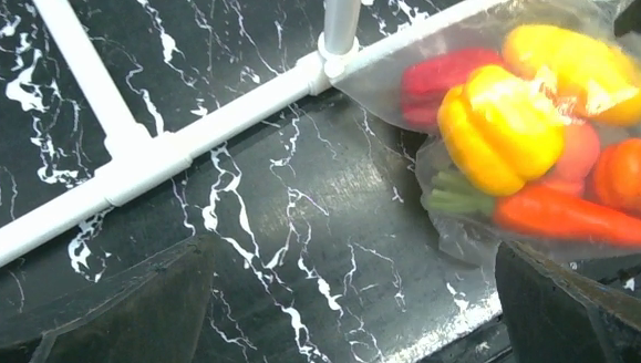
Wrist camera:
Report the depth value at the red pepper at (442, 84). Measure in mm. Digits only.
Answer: 359
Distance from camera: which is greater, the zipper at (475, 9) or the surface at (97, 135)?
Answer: surface at (97, 135)
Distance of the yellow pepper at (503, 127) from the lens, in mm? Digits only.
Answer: 306
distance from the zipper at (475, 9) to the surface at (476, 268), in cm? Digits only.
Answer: 21.2
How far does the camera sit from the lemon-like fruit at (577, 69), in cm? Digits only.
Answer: 33.8
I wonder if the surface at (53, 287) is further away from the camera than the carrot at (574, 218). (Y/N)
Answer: Y
